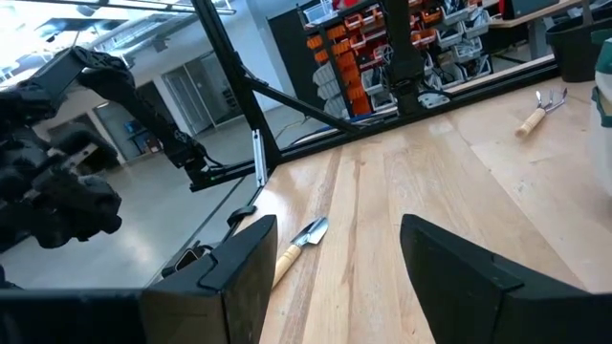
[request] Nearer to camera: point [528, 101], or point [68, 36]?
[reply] point [528, 101]
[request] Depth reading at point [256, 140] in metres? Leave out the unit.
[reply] 0.78
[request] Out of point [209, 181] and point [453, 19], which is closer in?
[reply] point [209, 181]
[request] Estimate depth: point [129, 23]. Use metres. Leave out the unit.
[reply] 4.56
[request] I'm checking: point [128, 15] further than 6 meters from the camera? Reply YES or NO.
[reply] NO.
